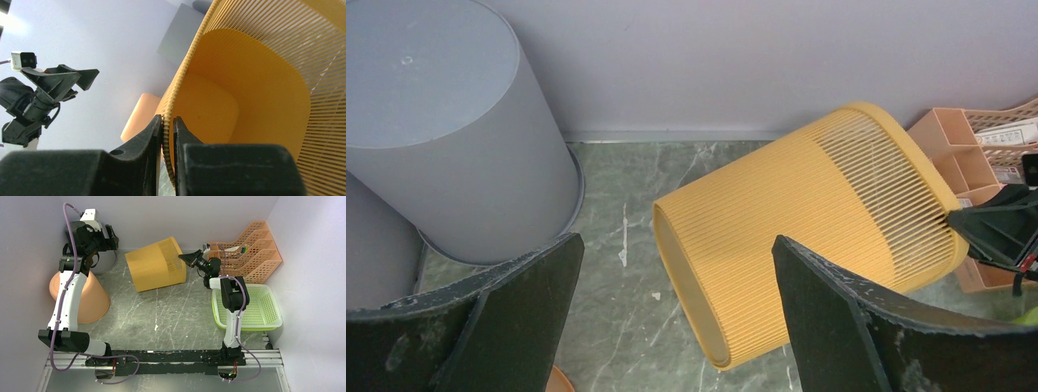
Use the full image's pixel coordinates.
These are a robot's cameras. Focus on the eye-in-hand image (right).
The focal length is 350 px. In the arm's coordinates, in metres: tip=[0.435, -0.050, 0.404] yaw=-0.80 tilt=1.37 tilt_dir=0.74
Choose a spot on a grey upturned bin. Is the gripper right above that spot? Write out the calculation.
Grey upturned bin: at (444, 132)
Going straight down, the gripper lands at: (649, 339)
Gap right in the picture ~ -0.186 m
Gap up in the picture ~ 0.128 m
Picture right, in the arm's axes = (cos(yaw), sin(yaw)) = (cos(-0.80), sin(-0.80)) = (0.697, -0.717)
Picture up, in the arm's axes = (-sin(yaw), cos(yaw)) = (0.717, 0.697)
Move = gap right * picture right + gap up * picture up = -0.186 * (0.697, -0.717) + 0.128 * (0.717, 0.697) = (-0.038, 0.223) m
Target = tip + move = (0.435, -0.050) + (-0.038, 0.223) = (0.397, 0.173) m
Distance to move = sqrt((-0.038)**2 + 0.223**2) = 0.226 m
Lined up (within 0.02 m)? 0.226 >= 0.02, so no
